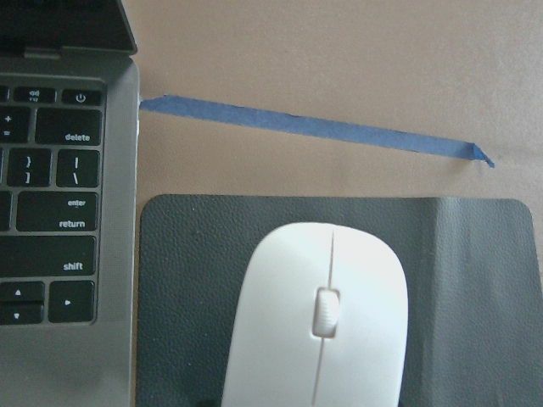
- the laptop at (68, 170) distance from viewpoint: 17 cm.
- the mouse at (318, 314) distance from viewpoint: 12 cm.
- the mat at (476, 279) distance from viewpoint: 21 cm.
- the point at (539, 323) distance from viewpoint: 21 cm.
